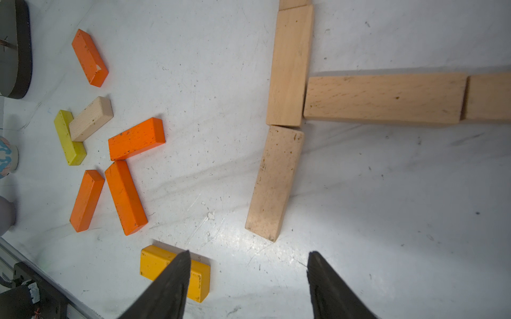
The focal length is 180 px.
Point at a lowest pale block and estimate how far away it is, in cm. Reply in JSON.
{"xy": [273, 182], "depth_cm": 15.0}
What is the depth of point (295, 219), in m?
0.157
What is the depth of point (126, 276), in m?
0.246
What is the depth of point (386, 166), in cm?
13.2
